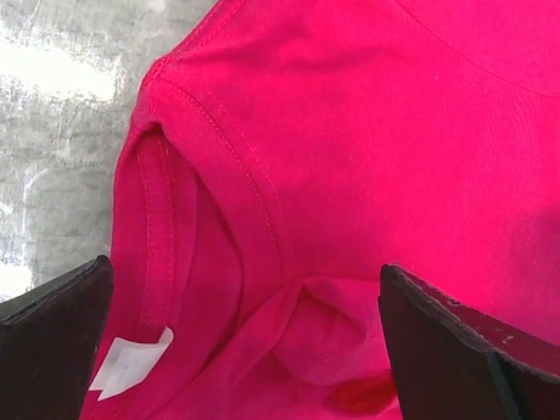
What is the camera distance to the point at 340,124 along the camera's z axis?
0.705 feet

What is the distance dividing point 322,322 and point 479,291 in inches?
4.00

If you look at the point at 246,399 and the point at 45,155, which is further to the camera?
the point at 246,399

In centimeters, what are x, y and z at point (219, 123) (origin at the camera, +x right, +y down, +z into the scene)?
(-2.4, -3.4, 19.0)

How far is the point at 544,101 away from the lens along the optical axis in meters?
0.254

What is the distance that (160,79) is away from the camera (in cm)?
17.6

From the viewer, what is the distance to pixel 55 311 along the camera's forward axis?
0.354 feet

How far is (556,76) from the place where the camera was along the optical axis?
0.254 m

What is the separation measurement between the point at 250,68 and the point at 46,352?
134 mm

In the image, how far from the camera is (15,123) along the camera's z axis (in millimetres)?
172

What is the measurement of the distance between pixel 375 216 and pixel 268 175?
58 millimetres

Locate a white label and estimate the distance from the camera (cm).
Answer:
(129,362), 17.7 cm

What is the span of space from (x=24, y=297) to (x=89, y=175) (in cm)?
8.5

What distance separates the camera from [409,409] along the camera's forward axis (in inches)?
4.69

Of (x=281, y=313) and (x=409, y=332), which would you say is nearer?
(x=409, y=332)

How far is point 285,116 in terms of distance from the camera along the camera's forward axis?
0.204 metres

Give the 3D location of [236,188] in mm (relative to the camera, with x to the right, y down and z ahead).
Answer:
(-18, -9, 199)

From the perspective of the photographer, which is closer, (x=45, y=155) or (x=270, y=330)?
(x=45, y=155)
